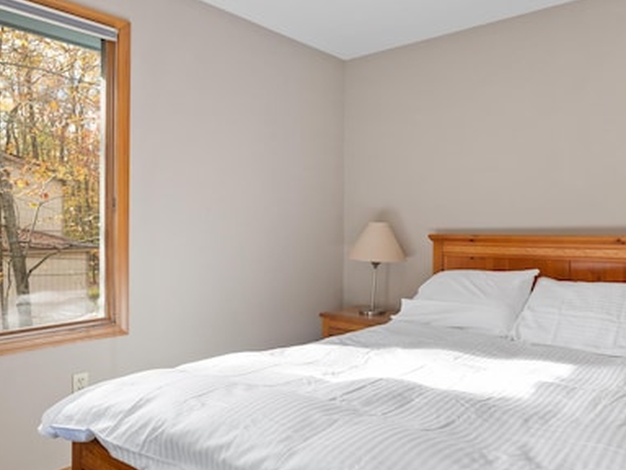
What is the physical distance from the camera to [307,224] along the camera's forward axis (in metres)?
3.71

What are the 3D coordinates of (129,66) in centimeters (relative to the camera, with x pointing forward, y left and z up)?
(272, 91, 85)

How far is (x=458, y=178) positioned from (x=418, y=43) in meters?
0.99

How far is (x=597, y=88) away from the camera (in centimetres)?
271

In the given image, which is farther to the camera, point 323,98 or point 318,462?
point 323,98

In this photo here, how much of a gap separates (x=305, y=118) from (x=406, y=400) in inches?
100

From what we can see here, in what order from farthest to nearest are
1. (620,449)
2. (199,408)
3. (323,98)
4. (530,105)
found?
(323,98)
(530,105)
(199,408)
(620,449)

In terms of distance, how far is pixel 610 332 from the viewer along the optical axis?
6.92 ft

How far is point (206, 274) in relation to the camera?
3096 mm

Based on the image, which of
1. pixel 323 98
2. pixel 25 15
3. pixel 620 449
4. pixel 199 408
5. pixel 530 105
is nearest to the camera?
pixel 620 449

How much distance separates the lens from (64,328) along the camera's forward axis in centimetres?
264

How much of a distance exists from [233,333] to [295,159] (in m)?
1.22

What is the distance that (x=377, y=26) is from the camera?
327cm

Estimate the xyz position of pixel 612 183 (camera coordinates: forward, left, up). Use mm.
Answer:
(2668, -1611, 276)

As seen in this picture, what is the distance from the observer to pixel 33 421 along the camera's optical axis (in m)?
2.46

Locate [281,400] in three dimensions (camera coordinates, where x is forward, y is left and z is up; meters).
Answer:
(1.42, 0.08, -0.44)

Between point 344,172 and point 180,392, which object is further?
point 344,172

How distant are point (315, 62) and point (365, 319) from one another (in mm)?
1841

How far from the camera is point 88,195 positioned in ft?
8.96

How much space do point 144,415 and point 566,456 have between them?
108 cm

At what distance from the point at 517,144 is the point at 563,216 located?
51cm

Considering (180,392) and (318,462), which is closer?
(318,462)

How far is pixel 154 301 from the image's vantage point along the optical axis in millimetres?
2865
